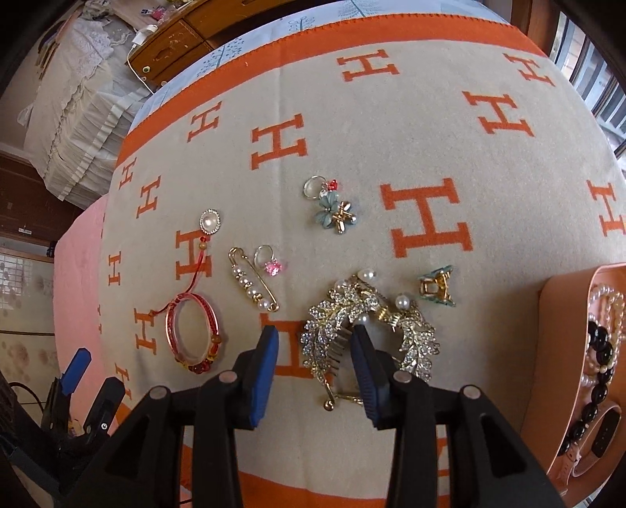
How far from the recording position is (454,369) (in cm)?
10.6

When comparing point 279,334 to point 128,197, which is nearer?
point 279,334

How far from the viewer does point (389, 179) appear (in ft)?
0.428

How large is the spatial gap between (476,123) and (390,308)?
0.140m

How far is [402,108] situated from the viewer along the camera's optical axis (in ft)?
0.431

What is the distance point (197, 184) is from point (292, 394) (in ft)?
0.612

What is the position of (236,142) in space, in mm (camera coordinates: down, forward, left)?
(-109, 177, 66)

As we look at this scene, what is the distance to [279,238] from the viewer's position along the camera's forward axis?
0.494 ft

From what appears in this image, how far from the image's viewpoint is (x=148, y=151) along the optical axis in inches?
9.47

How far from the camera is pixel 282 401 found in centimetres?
13.7

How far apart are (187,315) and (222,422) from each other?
0.141 meters

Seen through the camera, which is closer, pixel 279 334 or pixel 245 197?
pixel 279 334

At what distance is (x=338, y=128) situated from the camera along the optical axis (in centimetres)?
14.6

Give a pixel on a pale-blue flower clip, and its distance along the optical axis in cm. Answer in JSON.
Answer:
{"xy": [335, 213], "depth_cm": 13.1}

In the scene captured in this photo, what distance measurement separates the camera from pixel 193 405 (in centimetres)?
6.3

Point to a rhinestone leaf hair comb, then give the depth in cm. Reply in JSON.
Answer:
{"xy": [333, 332], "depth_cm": 12.8}

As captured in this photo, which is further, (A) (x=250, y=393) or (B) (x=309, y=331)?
(B) (x=309, y=331)

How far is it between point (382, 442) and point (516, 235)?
5.77 inches

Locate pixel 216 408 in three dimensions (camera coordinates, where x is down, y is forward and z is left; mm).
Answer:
(42, 59, 29)
